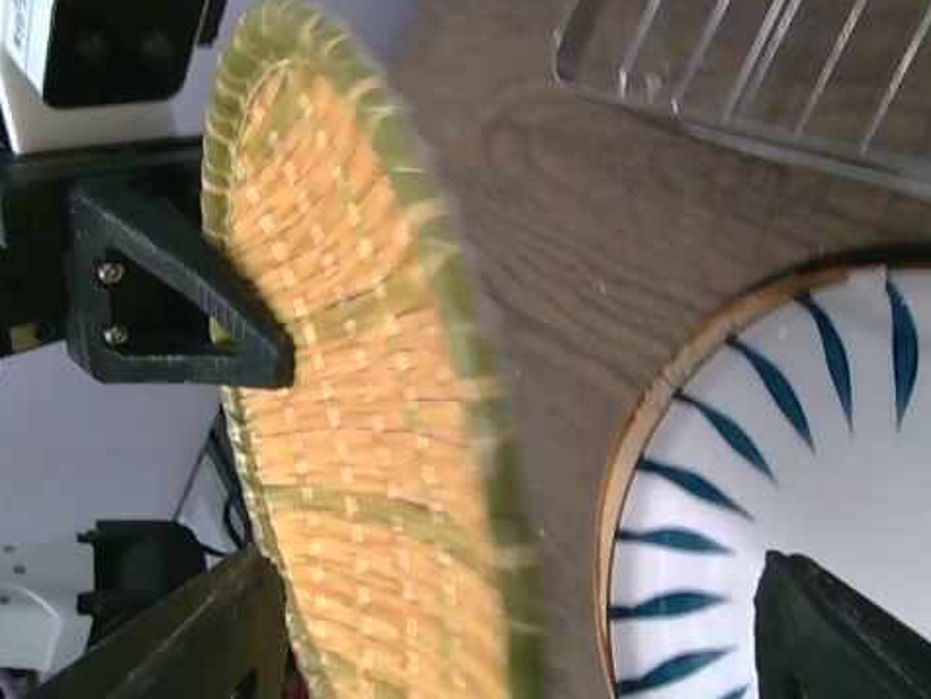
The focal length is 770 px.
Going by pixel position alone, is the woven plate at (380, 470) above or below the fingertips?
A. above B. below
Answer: A.
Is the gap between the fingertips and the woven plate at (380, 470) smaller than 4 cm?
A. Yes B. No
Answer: B.
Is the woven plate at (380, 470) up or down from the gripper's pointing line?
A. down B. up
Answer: A.
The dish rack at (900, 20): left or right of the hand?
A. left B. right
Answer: B.
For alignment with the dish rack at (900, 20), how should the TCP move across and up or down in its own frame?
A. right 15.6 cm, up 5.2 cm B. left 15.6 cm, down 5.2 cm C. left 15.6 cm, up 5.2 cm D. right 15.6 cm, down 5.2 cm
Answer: A.
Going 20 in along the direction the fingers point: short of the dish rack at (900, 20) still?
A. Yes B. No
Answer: B.
